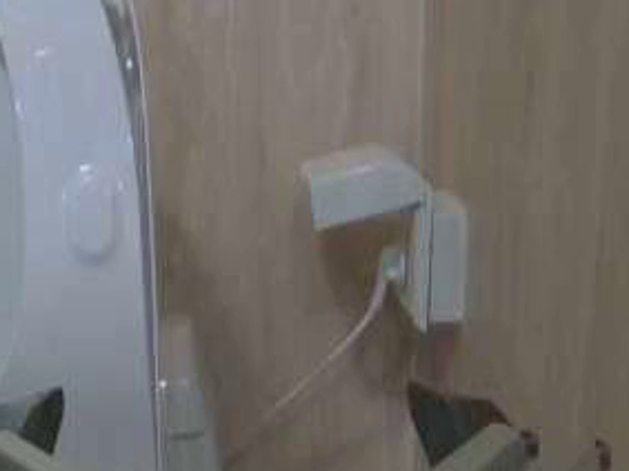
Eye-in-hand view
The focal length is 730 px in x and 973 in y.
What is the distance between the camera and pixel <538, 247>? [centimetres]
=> 60.7 cm
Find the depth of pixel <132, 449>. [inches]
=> 19.0 in
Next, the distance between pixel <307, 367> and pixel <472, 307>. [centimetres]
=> 23.7 cm
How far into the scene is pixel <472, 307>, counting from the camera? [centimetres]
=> 74.4 cm
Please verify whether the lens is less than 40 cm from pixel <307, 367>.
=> no
